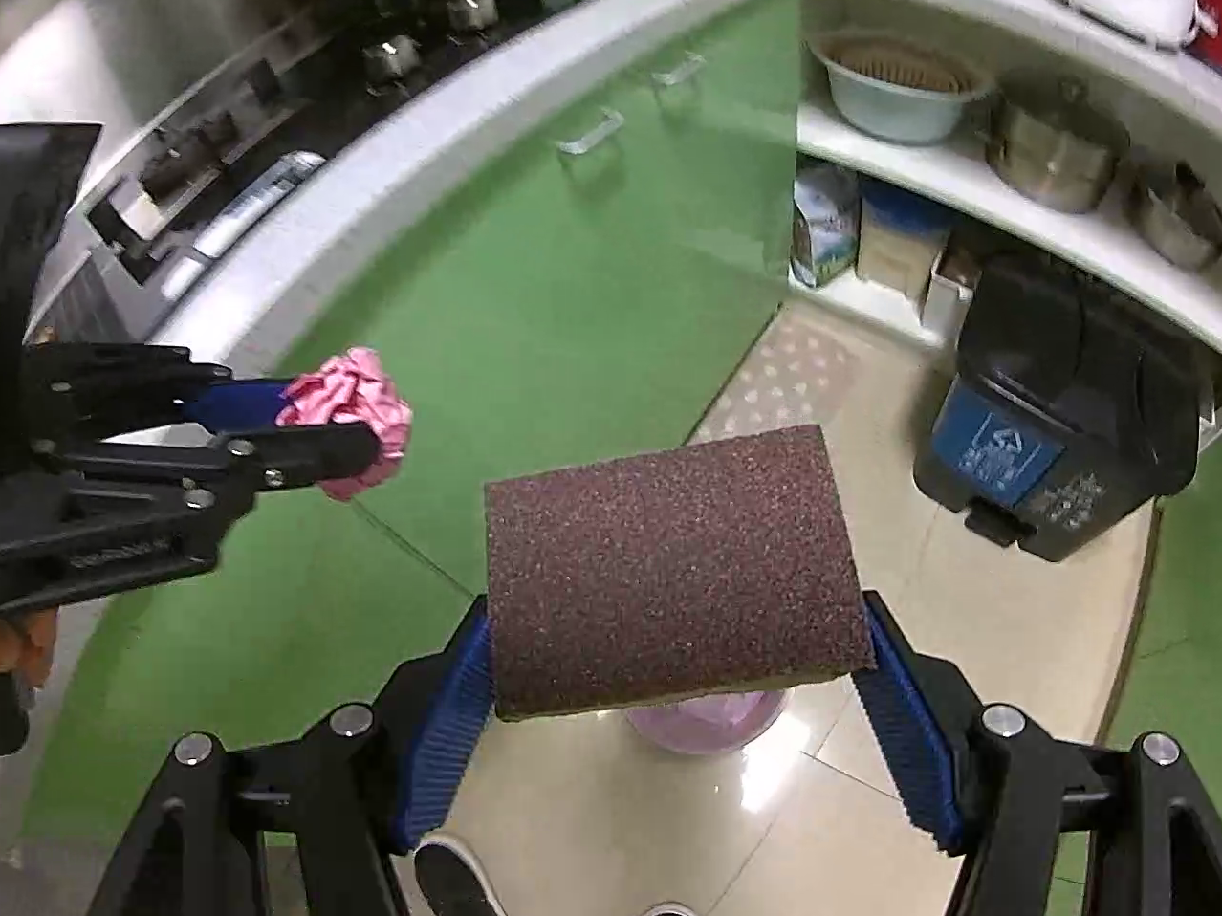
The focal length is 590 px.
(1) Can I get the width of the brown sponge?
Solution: 47 mm
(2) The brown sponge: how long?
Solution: 69 mm
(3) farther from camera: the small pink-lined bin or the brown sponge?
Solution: The small pink-lined bin
